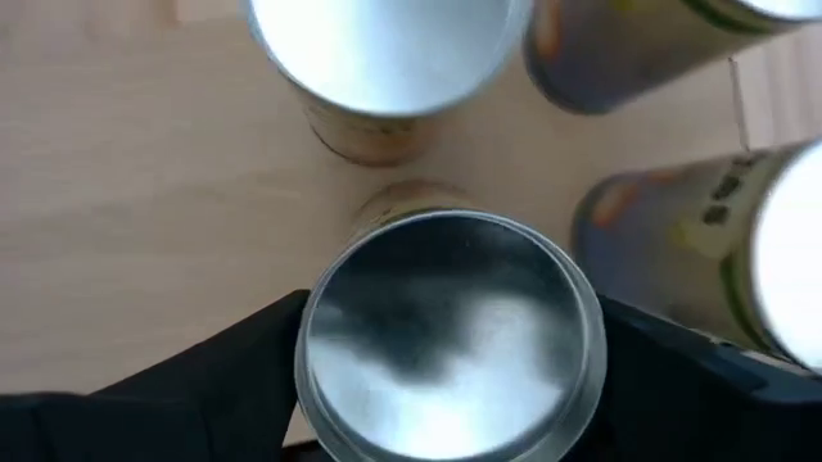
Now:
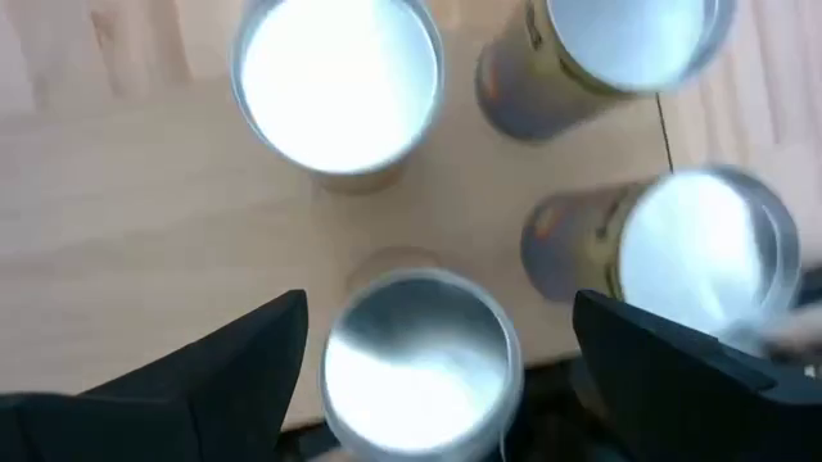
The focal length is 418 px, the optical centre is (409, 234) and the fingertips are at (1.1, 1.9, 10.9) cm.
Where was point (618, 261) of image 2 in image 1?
[748, 249]
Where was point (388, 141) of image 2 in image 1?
[441, 86]
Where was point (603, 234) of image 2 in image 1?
[719, 215]
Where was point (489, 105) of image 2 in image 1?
[542, 67]
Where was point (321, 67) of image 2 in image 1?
out of view
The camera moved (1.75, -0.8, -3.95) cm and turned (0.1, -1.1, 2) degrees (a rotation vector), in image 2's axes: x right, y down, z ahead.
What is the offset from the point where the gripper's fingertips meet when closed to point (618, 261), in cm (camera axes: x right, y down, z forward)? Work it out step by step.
Same point in image 1: (748, 249)
Lens distortion: small
Corrected for the turn = (748, 249) rotated by (-0.1, 1.1, -2) degrees = (762, 238)
Parallax in x = 762 − 618 = 144 px
Pixels from centre = 762 − 409 = 353 px
Depth = (focal length × move right − pixels from centre × move ahead) / parallax = (418 × 1.75 − 353 × (-3.95)) / 144 = (731.5 − (-1394.35)) / 144 = 2125.85 / 144 = 14.8 cm
Right of the camera = (x − centre x) × depth / focal length = (618 − 409) × 14.8 / 418 = 7.4 cm
Down from the camera = (y − centre y) × depth / focal length = (261 − 234) × 14.8 / 418 = 1.0 cm
From the fingertips = (right, down, depth) − fingertips = (7.4, 1.0, 14.8) − (1.1, 1.9, 10.9) = (6.3, -0.9, 3.9) cm
Between the fingers? no
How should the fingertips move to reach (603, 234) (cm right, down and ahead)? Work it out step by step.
Same point in image 1: (719, 215)
Lens distortion: small
Corrected for the turn = (719, 215) rotated by (-0.1, 1.1, -2) degrees = (731, 204)
Parallax in x = 731 − 603 = 128 px
Pixels from centre = 731 − 409 = 322 px
Depth = (focal length × move right − pixels from centre × move ahead) / parallax = (418 × 1.75 − 322 × (-3.95)) / 128 = (731.5 − (-1271.9)) / 128 = 2003.4 / 128 = 15.7 cm
Right of the camera = (x − centre x) × depth / focal length = (603 − 409) × 15.7 / 418 = 7.3 cm
Down from the camera = (y − centre y) × depth / focal length = (234 − 234) × 15.7 / 418 = 0.0 cm
From the fingertips = (right, down, depth) − fingertips = (7.3, 0.0, 15.7) − (1.1, 1.9, 10.9) = (6.2, -1.9, 4.8) cm
Between the fingers? no
